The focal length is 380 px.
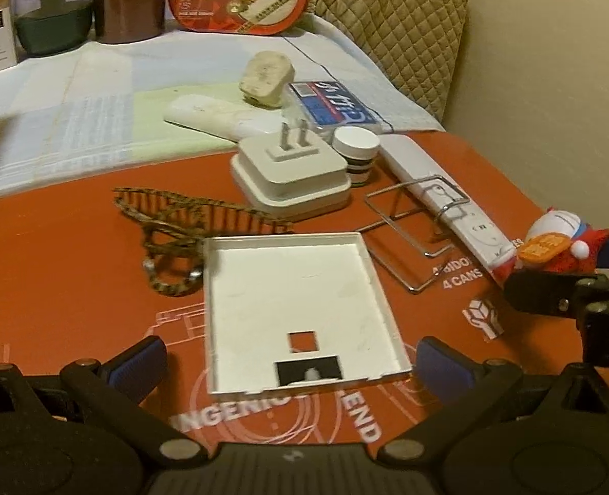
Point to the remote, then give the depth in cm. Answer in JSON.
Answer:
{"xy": [452, 197], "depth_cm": 23.8}

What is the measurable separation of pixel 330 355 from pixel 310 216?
0.093 meters

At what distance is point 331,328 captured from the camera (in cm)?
17.6

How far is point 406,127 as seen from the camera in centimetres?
33.7

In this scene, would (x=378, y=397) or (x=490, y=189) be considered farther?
(x=490, y=189)

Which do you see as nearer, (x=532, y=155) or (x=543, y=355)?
(x=543, y=355)

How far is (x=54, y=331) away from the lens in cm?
15.0

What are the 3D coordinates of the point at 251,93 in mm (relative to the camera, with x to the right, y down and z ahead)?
(-46, -135, 316)

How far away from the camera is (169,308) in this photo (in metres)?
0.172

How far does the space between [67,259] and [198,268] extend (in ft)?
0.257

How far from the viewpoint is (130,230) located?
0.668ft

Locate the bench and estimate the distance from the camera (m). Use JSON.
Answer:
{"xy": [46, 290], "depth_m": 0.165}

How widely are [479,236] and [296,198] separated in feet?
0.375

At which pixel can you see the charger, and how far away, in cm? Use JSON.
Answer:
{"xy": [292, 172], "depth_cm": 21.5}

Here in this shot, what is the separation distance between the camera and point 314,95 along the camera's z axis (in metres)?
0.289

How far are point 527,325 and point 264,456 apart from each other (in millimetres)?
189

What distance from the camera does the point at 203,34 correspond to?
486 millimetres

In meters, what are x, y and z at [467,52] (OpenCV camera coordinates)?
(0.398, -0.472, 0.787)

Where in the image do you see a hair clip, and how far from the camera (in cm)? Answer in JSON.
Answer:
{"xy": [169, 233], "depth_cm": 19.4}

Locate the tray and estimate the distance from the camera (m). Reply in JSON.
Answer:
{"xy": [298, 300], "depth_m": 0.184}

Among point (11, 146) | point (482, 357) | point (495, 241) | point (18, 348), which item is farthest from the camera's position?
point (11, 146)

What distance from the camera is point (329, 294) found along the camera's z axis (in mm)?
189
